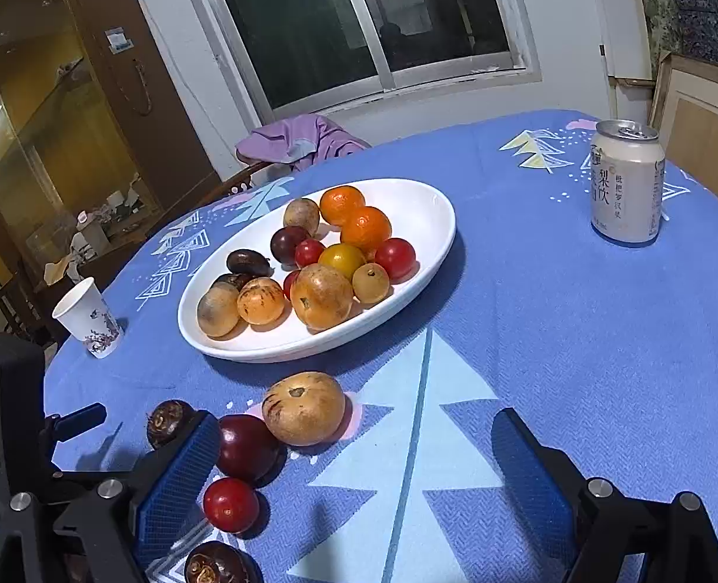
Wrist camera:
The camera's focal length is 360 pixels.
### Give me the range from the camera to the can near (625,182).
0.204 m

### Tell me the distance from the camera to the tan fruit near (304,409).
0.180 m

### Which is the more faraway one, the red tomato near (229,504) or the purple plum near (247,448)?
the purple plum

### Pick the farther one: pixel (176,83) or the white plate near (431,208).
pixel (176,83)

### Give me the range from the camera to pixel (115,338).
0.375 m

